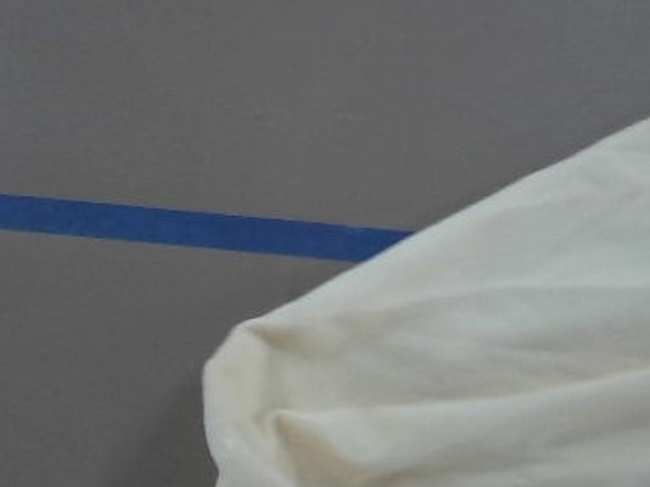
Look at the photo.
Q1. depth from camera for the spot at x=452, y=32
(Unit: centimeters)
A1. Roughly 23.7cm from the viewpoint.

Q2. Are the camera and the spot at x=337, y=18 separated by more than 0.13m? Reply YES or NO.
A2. YES

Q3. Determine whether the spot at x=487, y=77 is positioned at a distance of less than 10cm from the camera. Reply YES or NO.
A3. NO

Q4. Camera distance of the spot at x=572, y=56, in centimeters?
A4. Around 23.8cm.

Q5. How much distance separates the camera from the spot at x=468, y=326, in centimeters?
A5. Close to 21.0cm.

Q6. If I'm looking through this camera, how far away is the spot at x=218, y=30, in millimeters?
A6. The depth is 232mm.

